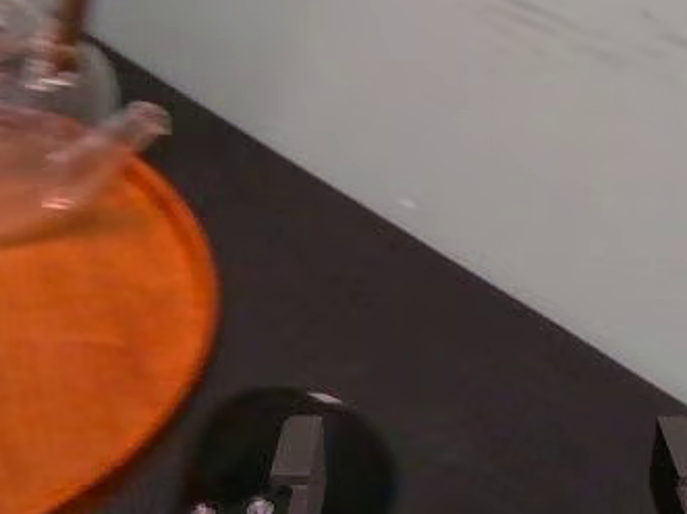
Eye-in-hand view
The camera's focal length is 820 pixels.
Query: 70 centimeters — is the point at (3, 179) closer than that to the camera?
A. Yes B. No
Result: A. Yes
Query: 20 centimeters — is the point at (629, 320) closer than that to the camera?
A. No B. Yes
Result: A. No
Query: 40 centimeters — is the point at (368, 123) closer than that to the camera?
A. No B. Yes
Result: A. No
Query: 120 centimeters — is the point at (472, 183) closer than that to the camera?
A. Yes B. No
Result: A. Yes
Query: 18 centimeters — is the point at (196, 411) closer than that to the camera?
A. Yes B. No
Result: B. No
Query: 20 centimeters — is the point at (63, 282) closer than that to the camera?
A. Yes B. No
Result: B. No
